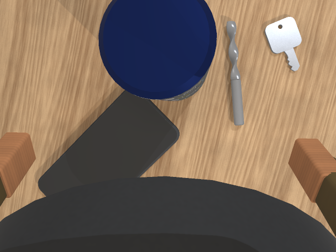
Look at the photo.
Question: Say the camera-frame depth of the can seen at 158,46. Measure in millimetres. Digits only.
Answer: 150

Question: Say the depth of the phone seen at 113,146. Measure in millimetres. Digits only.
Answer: 275

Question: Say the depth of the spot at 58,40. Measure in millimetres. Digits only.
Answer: 280

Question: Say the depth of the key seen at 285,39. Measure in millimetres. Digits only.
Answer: 255

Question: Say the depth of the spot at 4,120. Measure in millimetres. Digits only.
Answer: 293

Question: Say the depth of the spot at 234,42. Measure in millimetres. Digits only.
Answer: 259

